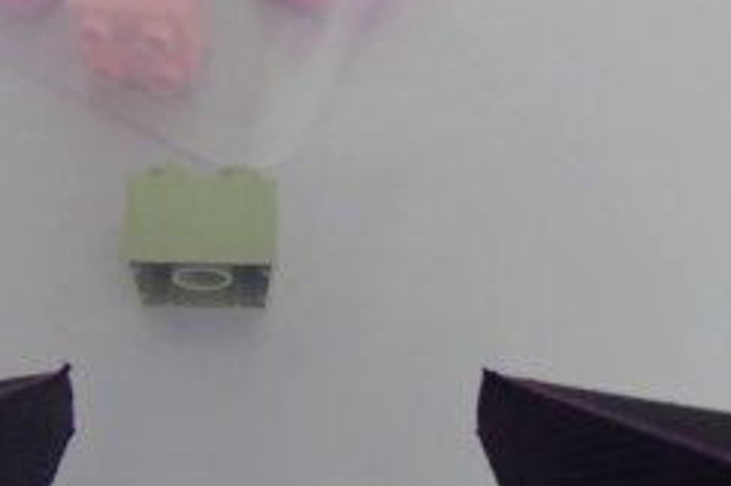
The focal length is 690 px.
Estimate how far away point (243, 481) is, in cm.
14.5
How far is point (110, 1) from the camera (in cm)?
16.2
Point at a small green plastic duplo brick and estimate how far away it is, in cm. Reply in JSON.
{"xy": [200, 218], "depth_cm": 13.6}
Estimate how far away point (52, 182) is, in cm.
17.3
